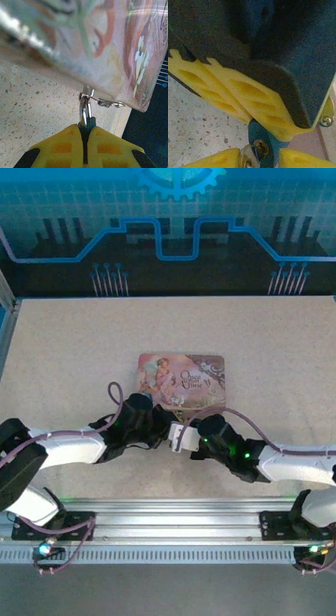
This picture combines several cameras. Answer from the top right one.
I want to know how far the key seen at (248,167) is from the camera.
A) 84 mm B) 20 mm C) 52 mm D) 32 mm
A)
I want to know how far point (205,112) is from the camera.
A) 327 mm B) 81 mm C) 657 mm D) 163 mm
D)
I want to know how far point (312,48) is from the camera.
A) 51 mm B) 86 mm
A)
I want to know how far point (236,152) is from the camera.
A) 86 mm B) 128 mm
A)
